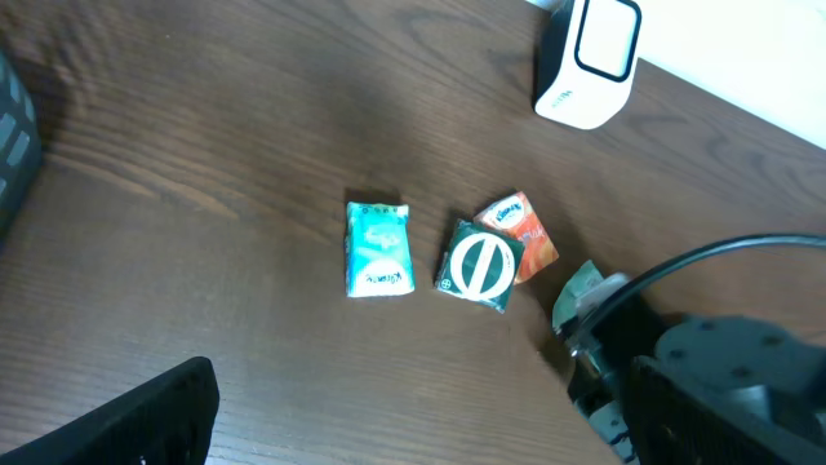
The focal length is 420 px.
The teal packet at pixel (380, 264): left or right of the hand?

left

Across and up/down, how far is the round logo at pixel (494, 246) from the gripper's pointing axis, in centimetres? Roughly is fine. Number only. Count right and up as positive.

(7, -10)

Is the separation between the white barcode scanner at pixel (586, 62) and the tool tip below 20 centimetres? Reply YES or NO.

NO

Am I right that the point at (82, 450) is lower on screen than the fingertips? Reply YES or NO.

YES

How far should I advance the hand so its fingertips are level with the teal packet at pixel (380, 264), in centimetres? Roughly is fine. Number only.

21

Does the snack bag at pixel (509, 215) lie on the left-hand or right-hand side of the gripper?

right

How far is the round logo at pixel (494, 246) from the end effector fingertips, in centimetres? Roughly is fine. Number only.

27

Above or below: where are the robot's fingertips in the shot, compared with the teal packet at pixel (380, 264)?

below

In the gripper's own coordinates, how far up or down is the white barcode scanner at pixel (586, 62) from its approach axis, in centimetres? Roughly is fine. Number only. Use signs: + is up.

4

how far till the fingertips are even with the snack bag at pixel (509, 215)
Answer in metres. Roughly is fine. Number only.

0.29

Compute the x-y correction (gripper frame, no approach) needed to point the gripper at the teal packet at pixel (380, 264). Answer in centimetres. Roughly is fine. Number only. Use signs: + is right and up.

(-3, -9)

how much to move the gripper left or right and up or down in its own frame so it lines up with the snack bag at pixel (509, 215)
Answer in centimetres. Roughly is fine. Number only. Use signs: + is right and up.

(9, -8)

